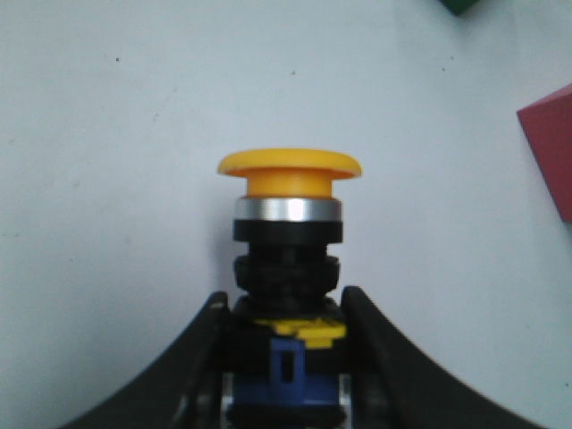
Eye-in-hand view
From the camera's viewpoint, is the point at [79, 52] closer in than the point at [441, 29]? -> yes
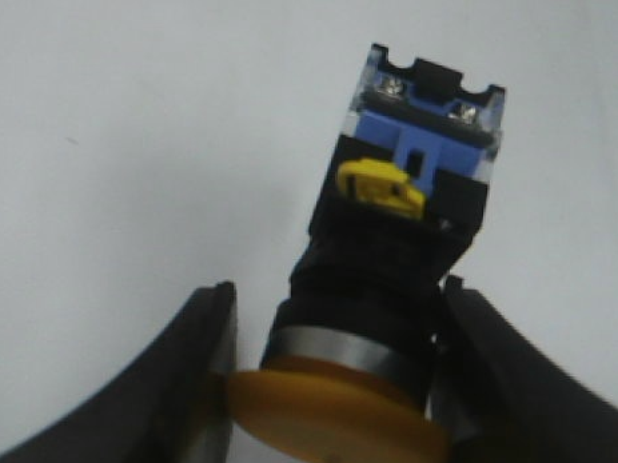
From the camera's viewpoint, is the point at [607, 340] closer in than the point at [570, 407]? -> no
